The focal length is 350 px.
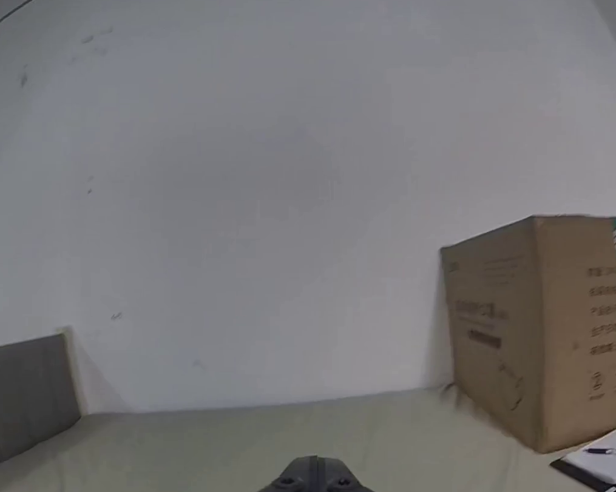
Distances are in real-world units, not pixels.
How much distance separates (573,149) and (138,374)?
2043 millimetres

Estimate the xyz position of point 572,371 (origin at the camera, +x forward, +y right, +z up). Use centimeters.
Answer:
(53.1, 53.9, -22.5)

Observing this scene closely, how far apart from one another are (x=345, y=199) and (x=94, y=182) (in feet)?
3.426

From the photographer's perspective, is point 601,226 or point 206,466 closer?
point 601,226

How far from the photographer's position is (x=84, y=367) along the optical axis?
119.9 centimetres

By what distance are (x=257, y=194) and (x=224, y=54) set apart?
67.3 cm

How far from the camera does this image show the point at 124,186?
4.215 ft

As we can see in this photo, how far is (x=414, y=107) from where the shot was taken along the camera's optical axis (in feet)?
4.121

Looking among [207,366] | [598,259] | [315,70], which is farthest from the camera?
[315,70]

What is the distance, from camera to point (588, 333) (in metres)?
0.536

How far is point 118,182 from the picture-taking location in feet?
4.229

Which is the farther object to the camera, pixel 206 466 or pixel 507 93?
pixel 507 93

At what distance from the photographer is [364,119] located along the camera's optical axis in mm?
1261

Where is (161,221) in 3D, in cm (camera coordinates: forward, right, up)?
(125.5, -55.8, 11.0)

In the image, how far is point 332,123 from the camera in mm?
1266

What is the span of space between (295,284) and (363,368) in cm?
38.3

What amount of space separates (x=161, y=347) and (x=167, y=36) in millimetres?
1393

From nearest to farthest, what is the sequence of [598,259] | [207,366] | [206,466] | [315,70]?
[598,259] < [206,466] < [207,366] < [315,70]

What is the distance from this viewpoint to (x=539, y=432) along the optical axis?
53.2 centimetres

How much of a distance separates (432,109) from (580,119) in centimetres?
74.4

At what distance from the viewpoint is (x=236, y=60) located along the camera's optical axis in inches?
52.28

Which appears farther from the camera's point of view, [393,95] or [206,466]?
[393,95]

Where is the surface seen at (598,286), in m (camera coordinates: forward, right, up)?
(0.546, 0.597, -0.051)
